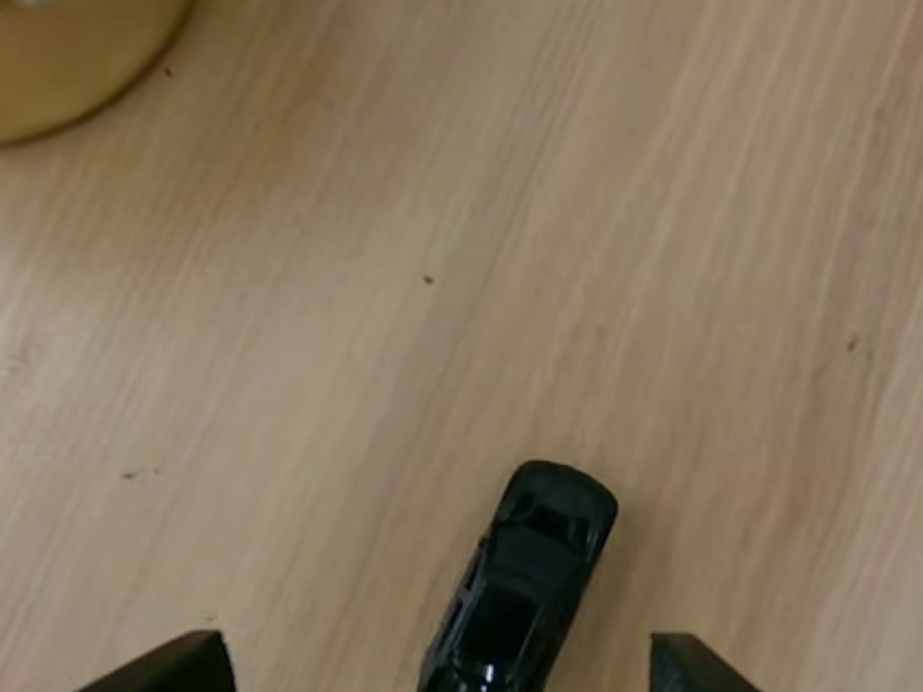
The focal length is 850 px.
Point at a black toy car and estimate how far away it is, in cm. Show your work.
Pixel: (492, 658)
Opposite edges: (464, 578), (567, 627)
Size in pixels = sqrt((567 - 464)**2 + (627 - 578)**2) = 114 px
Physical size ~ 2.6 cm
Depth = focal length * physical size / size in pixels = 850 * 2.6 / 114 = 19.4 cm
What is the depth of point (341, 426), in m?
0.222
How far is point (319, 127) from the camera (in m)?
0.238
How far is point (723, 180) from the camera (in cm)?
22.5
